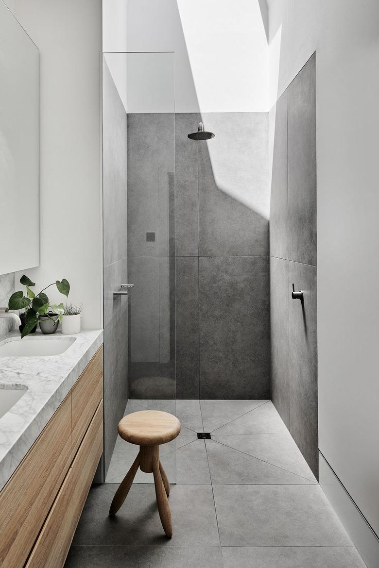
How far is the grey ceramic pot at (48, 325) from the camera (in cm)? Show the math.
Edge pixels: (50, 313), (50, 334)
Real size ≈ 10.4 cm
Size in pixels = 334 - 313 = 21 px
Focal length ≈ 440 px
Distance = focal length · real size / size in pixels = 440 · 10.4 / 21 = 217.9 cm
